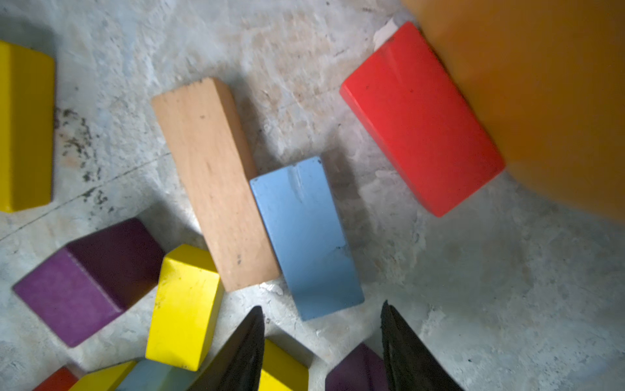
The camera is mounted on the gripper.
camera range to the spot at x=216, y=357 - 2.7 in.
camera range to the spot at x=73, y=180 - 3.8 in.
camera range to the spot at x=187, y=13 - 3.3 in.
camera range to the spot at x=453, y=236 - 4.0 in.
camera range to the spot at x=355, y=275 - 3.5 in.
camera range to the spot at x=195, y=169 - 3.2 in.
